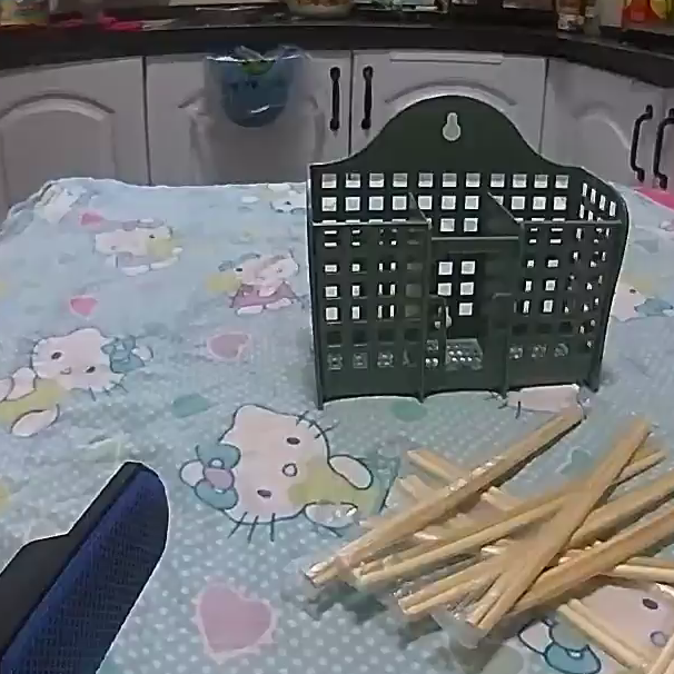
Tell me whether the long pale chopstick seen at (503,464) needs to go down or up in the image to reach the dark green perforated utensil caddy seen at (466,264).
Up.
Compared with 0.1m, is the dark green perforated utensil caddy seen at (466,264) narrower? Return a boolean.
False
